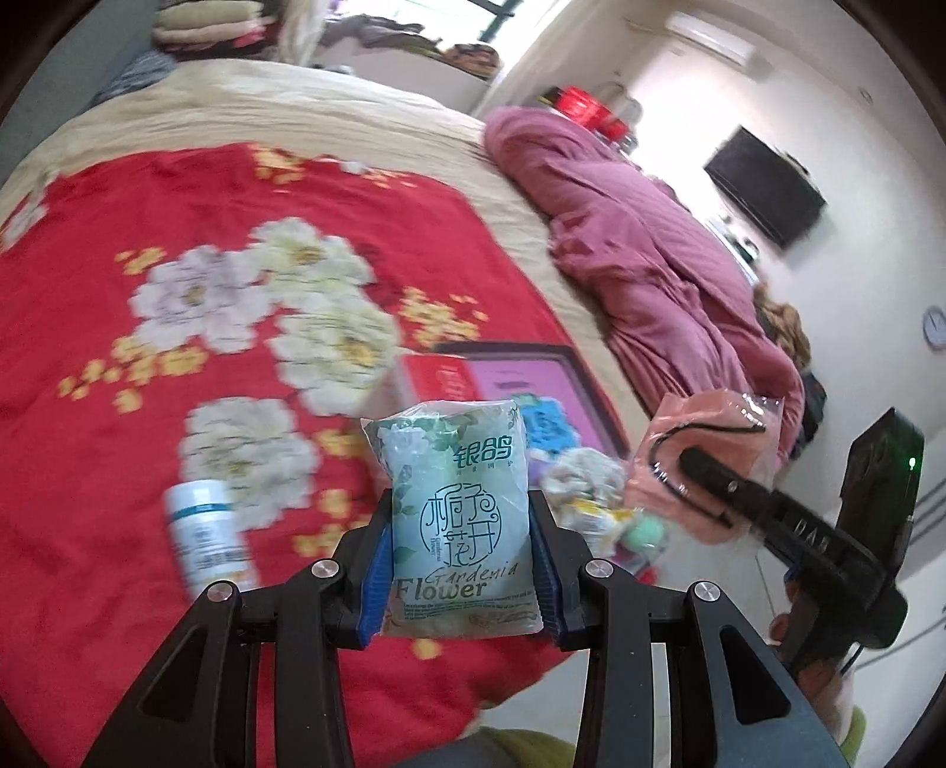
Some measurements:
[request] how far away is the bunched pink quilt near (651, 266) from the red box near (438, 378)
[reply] 54.0 cm
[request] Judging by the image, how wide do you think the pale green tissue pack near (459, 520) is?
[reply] 3.9 cm
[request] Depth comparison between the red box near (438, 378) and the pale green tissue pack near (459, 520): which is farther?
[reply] The red box
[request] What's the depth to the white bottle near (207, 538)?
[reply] 16.7 cm
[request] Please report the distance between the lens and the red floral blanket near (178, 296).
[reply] 26.9 cm
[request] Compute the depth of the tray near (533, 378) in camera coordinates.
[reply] 45.1 cm
